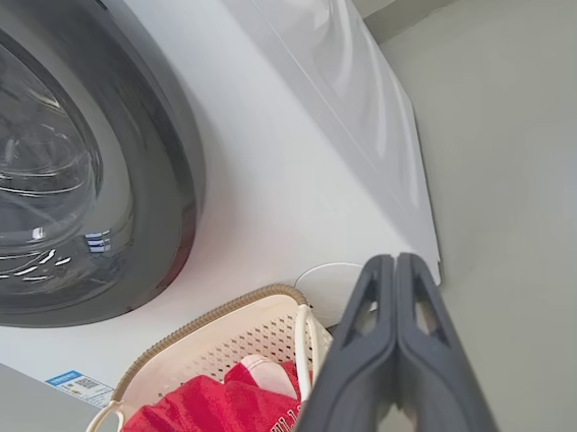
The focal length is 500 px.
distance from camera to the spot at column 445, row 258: 59.4 cm.
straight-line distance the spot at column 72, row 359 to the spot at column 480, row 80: 73.0 cm.
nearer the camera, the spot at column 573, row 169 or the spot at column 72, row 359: The spot at column 573, row 169.
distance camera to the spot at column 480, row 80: 79.3 cm.
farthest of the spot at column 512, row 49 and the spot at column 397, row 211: The spot at column 512, row 49.
